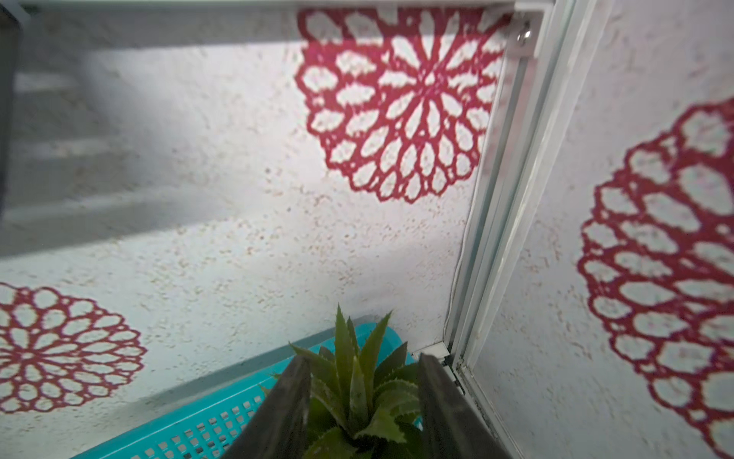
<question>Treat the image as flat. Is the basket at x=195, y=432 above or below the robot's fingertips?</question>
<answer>below</answer>
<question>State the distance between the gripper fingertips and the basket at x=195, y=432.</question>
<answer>0.267 metres</answer>
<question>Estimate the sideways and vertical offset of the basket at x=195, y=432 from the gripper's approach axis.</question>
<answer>left 0.167 metres, down 0.194 metres</answer>
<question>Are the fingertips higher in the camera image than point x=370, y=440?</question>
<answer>yes</answer>
